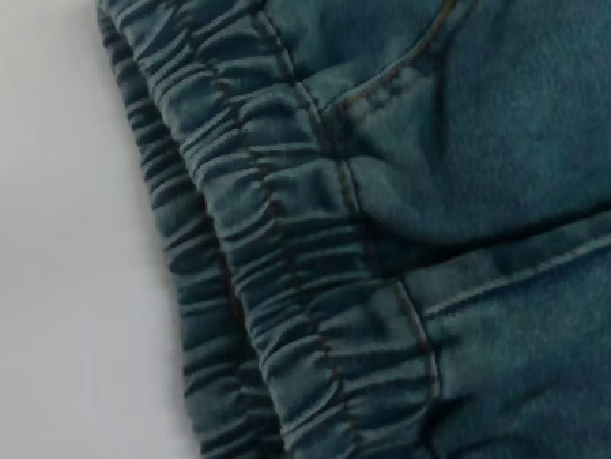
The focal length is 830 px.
**Estimate the distance between the camera and the gathered waistband seen at <267, 290>. (in centimetres) Tell me briefly.**
Its depth is about 23.6 centimeters.

**What is the true 3D distance from the spot at pixel <19, 243> to the gathered waistband seen at <267, 290> (centimetres)? Tell me briefly.**
About 8.1 centimeters.

**How much distance separates the camera from the spot at pixel <31, 101> (centimetres)? Tell me briefly.**
Approximately 26.2 centimeters.

**the depth at the spot at pixel <599, 305> (centimetres)? Tell me briefly.**
Roughly 23.4 centimeters from the viewpoint.

**Please tell me the depth of the spot at pixel <550, 327> as seen from the camera. (in centimetres) Tell me briefly.**
About 23.2 centimeters from the camera.

**How long would a straight line from the spot at pixel <599, 305> to the spot at pixel <550, 327> be (centimetres)? Tell me briefly.**
1.5 centimeters or so.

